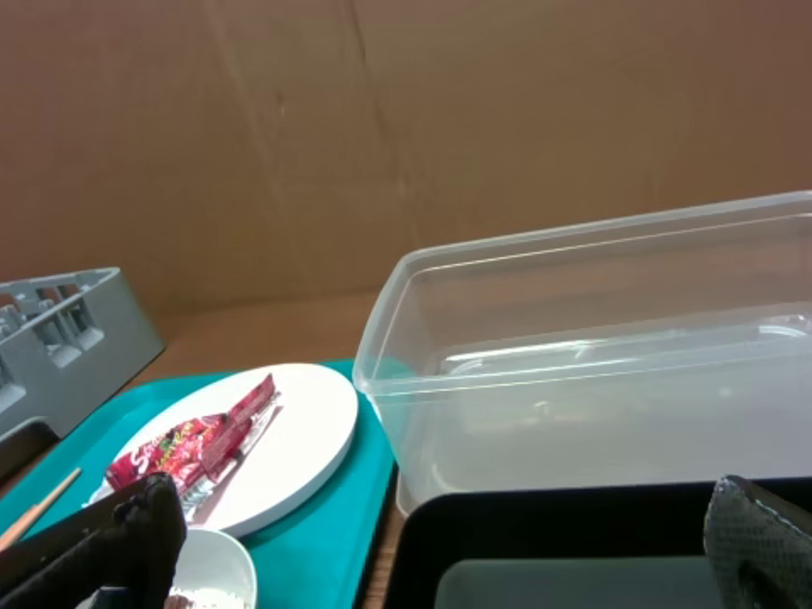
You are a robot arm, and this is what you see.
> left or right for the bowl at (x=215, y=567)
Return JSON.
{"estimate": "left"}
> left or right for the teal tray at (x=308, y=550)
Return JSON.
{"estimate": "left"}
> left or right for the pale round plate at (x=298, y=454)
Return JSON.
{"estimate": "left"}
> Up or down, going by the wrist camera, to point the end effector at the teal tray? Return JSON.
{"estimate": "down"}
